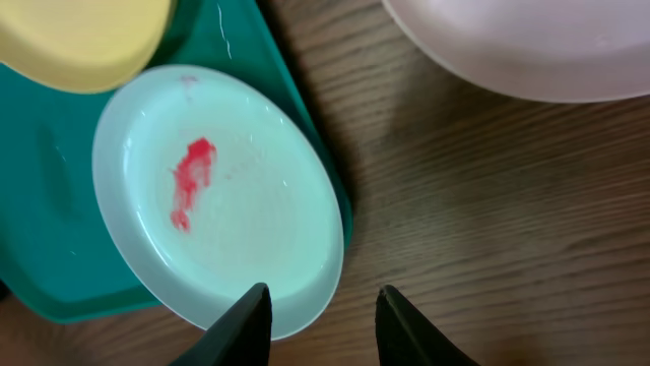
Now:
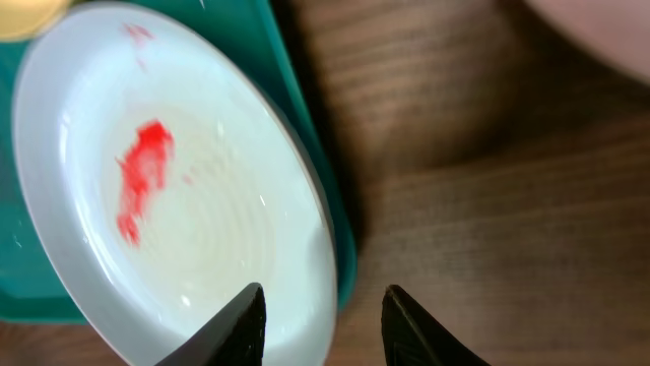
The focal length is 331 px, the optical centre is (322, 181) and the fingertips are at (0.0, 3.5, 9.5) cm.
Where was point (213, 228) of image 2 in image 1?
[249, 209]
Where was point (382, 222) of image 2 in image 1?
[366, 188]
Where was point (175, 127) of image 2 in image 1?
[217, 141]
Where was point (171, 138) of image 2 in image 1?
[214, 149]
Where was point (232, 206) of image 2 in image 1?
[263, 191]
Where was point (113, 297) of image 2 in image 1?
[169, 276]
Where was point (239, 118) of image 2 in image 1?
[264, 129]
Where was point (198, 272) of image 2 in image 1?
[238, 245]
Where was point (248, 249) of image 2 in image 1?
[276, 221]
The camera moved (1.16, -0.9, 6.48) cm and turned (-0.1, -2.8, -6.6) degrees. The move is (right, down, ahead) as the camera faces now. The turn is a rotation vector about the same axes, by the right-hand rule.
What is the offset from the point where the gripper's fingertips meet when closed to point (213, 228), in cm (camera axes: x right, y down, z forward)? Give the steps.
Match in image 1: (249, 209)
Lens distortion: small
Corrected for the turn = (249, 209) rotated by (0.1, 2.8, 6.6) degrees = (263, 201)
Parallax in x = 263 − 213 = 50 px
Pixels from centre = 263 − 322 = -59 px
Depth = (focal length × move right − pixels from centre × move ahead) / parallax = (331 × 1.16 − (-59) × 6.48) / 50 = (383.96 − (-382.32)) / 50 = 766.28 / 50 = 15.3 cm
Right of the camera = (x − centre x) × depth / focal length = (213 − 322) × 15.3 / 331 = -5.0 cm
Down from the camera = (y − centre y) × depth / focal length = (228 − 181) × 15.3 / 331 = 2.2 cm
Offset = (right, down, depth) − fingertips = (-5.0, 2.2, 15.3) − (0.0, 3.5, 9.5) = (-5.0, -1.3, 5.8) cm
Would closing now pinch that exact spot? no
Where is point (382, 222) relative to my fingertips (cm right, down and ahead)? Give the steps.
Match in image 1: (366, 188)
Lens distortion: small
Corrected for the turn = (366, 188) rotated by (0.1, 2.8, 6.6) degrees = (381, 193)
Parallax in y = 193 − 222 = -29 px
Pixels from centre = 193 − 181 = 12 px
Depth = (focal length × move down − pixels from centre × move ahead) / parallax = (331 × (-0.9) − 12 × 6.48) / (-29) = (-297.9 − 77.76) / (-29) = -375.66 / (-29) = 13.0 cm
Right of the camera = (x − centre x) × depth / focal length = (382 − 322) × 13.0 / 331 = 2.4 cm
Down from the camera = (y − centre y) × depth / focal length = (222 − 181) × 13.0 / 331 = 1.6 cm
Offset = (right, down, depth) − fingertips = (2.4, 1.6, 13.0) − (0.0, 3.5, 9.5) = (2.4, -1.9, 3.5) cm
Would closing now pinch that exact spot? no
